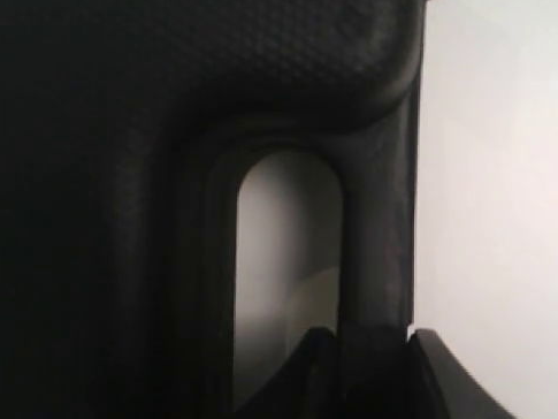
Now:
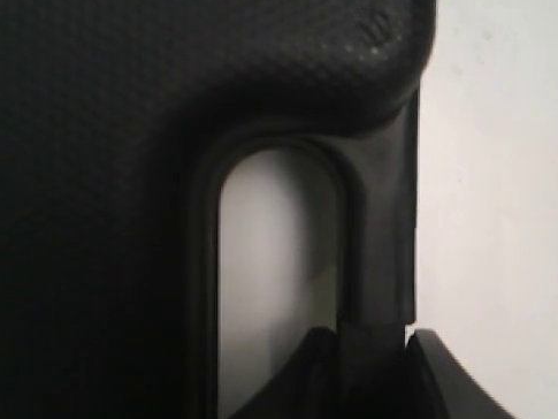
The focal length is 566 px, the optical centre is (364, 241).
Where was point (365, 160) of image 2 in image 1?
moved
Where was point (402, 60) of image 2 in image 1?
moved
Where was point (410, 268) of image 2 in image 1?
moved
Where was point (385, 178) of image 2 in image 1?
moved
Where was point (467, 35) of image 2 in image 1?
out of view
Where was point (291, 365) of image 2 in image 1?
on the gripper
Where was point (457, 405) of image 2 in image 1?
on the gripper
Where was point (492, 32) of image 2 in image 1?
out of view
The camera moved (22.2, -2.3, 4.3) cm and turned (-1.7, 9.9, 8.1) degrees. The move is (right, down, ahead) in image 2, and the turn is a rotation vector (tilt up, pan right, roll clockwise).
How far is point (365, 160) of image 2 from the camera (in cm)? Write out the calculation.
Same point in image 1: it moved, so can't triangulate
Depth ≈ 11.0 cm
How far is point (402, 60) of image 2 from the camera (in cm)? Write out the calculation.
Same point in image 1: it moved, so can't triangulate
Depth ≈ 9.7 cm
